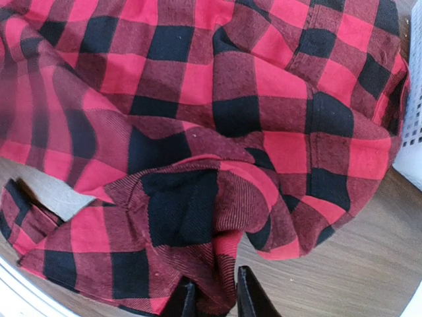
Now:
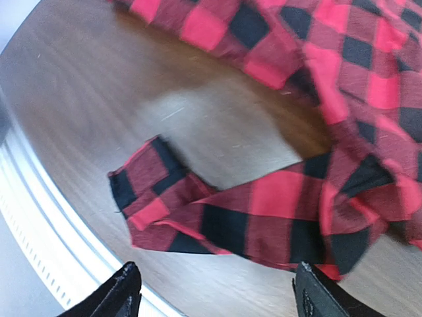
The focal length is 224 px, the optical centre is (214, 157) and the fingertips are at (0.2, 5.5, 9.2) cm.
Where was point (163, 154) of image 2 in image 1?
[13, 195]
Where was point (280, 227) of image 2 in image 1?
[102, 262]
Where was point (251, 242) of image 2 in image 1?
[80, 277]
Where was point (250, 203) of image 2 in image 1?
[72, 242]
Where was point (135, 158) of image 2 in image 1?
[2, 199]
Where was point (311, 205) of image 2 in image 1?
[122, 236]
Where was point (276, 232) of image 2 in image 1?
[99, 267]
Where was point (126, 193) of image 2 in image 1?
[5, 227]
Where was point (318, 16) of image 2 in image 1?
[127, 14]
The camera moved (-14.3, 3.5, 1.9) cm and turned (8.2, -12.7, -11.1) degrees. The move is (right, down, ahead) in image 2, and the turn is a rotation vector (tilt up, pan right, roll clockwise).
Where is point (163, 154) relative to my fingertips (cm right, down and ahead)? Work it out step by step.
Match in image 1: (13, 195)
Lens distortion: too large to triangulate
Depth by eye ≈ 19.6 cm
Right of the camera ≈ -4.6 cm
Down from the camera ≈ -0.2 cm
Offset = (right, down, depth) − fingertips = (-4.6, -0.2, 19.6) − (0.2, 5.5, 9.2) = (-4.8, -5.7, 10.4) cm
Between the fingers? no
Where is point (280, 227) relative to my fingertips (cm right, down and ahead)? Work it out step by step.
Match in image 1: (102, 262)
Lens distortion: too large to triangulate
Depth by eye ≈ 17.3 cm
Right of the camera ≈ 5.5 cm
Down from the camera ≈ 5.8 cm
Offset = (right, down, depth) − fingertips = (5.5, 5.8, 17.3) − (0.2, 5.5, 9.2) = (5.3, 0.3, 8.1) cm
Between the fingers? no
